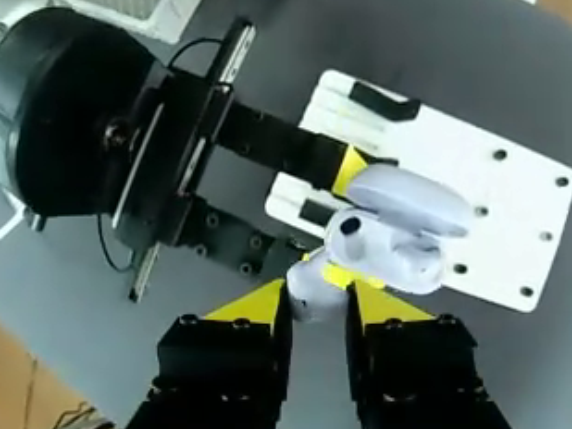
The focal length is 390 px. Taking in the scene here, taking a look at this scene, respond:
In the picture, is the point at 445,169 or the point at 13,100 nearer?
the point at 13,100

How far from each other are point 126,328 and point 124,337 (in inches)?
0.49

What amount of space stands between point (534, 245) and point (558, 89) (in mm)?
179

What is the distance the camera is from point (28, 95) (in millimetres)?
85

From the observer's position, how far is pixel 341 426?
1.238 feet

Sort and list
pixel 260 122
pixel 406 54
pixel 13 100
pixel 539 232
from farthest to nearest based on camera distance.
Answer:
1. pixel 406 54
2. pixel 539 232
3. pixel 260 122
4. pixel 13 100

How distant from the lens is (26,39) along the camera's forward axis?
0.288ft

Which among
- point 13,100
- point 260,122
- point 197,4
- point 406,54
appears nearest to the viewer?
point 13,100

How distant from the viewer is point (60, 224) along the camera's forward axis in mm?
428

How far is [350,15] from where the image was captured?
15.16 inches

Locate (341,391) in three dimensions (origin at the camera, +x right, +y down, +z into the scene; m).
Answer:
(0.052, 0.187, 0.378)

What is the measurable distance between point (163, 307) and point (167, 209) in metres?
0.285

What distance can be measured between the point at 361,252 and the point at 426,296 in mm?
258

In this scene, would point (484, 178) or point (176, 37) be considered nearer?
point (484, 178)

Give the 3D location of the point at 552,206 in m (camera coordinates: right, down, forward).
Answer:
(0.273, 0.002, 0.339)

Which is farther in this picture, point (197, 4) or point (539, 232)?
point (197, 4)

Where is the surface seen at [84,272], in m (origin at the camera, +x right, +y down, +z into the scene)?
(-0.240, 0.078, 0.422)

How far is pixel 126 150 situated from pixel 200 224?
0.044 meters

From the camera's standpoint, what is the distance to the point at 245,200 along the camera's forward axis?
397 mm

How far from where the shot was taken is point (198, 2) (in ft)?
1.356

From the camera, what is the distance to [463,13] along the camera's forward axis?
0.364 metres

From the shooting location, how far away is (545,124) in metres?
0.348

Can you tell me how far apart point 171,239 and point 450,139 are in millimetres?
300
